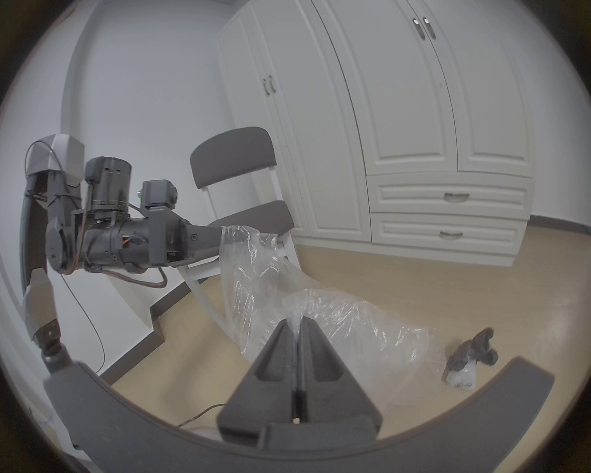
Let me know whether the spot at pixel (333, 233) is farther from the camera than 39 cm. Yes.
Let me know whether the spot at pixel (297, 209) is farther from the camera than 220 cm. No.
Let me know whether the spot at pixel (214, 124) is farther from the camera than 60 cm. Yes.
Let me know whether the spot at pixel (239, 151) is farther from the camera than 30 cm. Yes.
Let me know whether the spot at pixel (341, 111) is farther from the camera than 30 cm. Yes.
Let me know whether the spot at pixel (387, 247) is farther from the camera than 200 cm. No.
